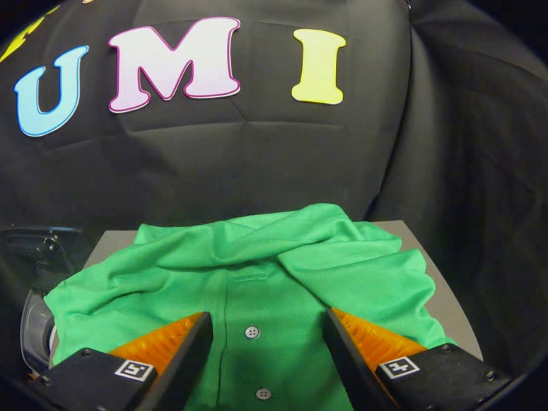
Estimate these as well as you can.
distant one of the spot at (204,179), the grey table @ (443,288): the spot at (204,179)
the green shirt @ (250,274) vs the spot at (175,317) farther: the green shirt @ (250,274)
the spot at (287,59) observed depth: 51.3 cm
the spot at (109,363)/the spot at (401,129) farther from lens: the spot at (401,129)
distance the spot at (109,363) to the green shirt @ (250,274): 11.7 cm
